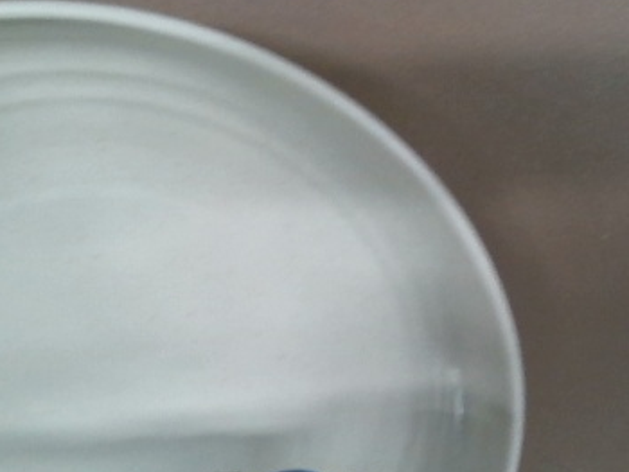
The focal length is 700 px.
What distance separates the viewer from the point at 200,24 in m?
0.152

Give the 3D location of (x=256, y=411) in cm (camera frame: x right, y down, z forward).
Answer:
(-1.5, 4.5, 17.6)

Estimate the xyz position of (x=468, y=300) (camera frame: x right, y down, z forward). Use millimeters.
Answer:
(34, 15, 154)

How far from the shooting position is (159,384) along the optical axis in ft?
0.566

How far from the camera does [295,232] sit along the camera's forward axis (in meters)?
0.161

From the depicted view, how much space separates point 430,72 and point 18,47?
85mm

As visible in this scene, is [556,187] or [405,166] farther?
[556,187]

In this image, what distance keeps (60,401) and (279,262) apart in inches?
2.56

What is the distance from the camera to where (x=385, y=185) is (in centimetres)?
14.7

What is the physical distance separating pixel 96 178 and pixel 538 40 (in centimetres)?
10.3

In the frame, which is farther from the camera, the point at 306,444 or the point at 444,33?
the point at 306,444

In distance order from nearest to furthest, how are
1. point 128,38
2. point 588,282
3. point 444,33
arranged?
1. point 128,38
2. point 444,33
3. point 588,282

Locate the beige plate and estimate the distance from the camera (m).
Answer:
(88, 266), 0.162 m

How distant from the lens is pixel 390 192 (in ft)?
0.485

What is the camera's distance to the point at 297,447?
180 mm

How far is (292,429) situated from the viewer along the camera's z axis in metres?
0.179

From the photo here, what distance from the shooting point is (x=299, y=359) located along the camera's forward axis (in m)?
0.173

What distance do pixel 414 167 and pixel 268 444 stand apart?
0.281ft
